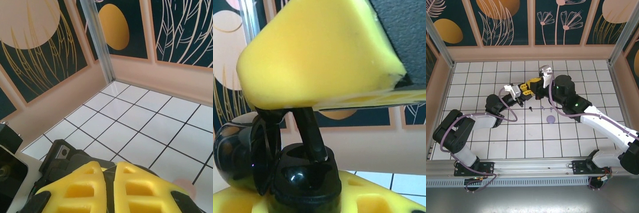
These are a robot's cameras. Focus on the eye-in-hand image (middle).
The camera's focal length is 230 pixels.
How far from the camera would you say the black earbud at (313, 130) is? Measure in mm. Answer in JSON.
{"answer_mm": 72}
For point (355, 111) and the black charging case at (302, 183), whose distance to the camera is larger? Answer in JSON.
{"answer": "point (355, 111)"}
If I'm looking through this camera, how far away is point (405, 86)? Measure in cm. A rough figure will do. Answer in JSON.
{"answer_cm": 5}
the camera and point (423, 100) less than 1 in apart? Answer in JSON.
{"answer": false}
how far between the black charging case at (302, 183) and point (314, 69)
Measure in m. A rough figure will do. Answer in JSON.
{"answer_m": 0.03}
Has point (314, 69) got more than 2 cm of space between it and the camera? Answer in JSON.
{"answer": true}
